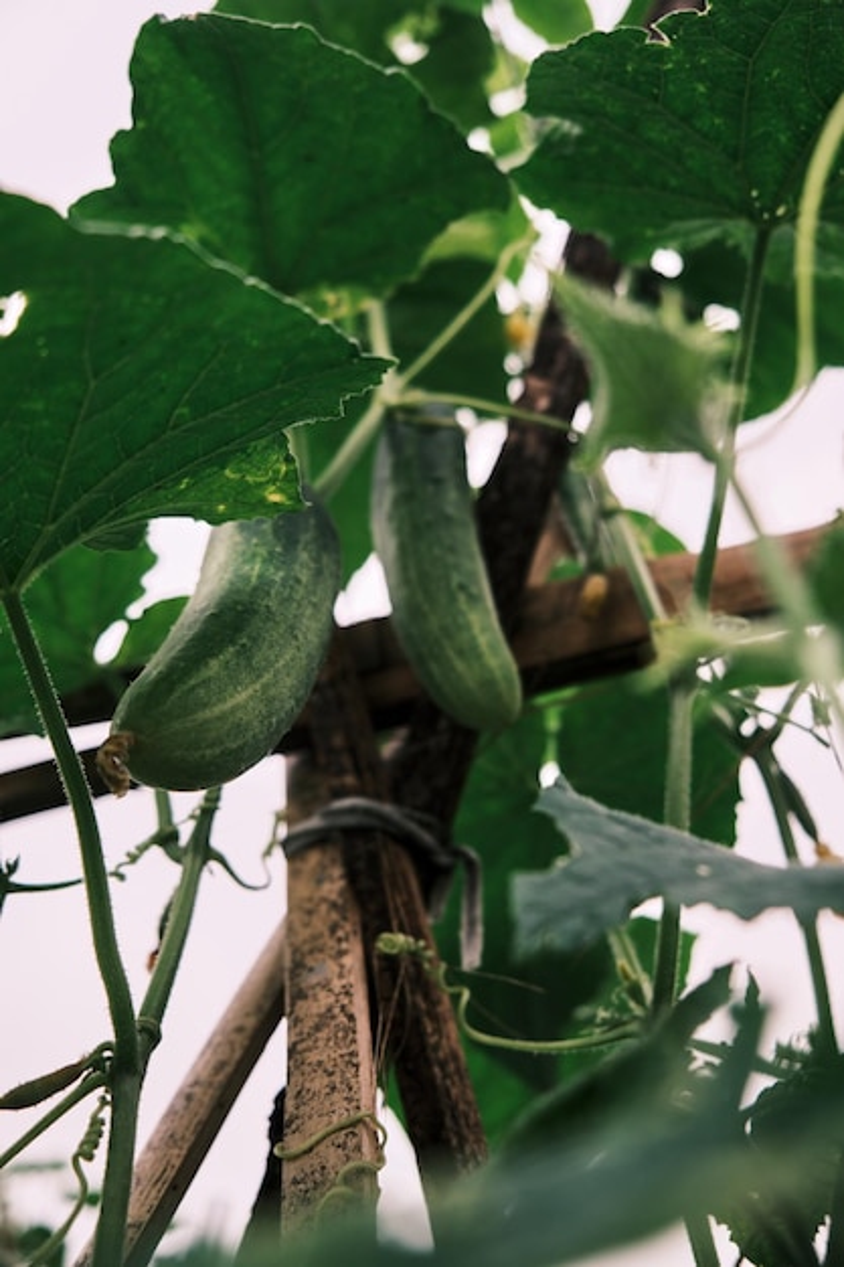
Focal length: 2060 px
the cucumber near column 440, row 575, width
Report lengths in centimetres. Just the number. 4.4
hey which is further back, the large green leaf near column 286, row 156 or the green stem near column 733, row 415 large green leaf
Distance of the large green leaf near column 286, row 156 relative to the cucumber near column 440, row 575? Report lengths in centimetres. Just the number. 21.5
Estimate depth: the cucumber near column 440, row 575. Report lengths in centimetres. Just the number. 90.5
